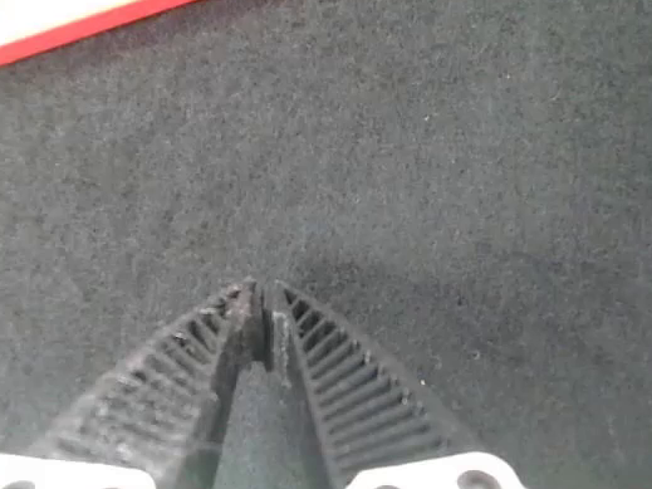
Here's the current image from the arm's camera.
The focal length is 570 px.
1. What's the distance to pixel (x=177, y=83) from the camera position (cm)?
Roughly 13.9 centimeters from the viewpoint.
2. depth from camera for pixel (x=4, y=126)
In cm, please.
Looks like 13.8 centimeters.
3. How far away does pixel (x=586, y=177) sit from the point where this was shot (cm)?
14.0 centimeters, roughly.
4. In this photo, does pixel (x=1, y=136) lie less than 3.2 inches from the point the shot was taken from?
No.
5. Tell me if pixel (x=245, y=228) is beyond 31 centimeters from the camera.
No.
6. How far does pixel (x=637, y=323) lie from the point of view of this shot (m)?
About 0.140 meters.
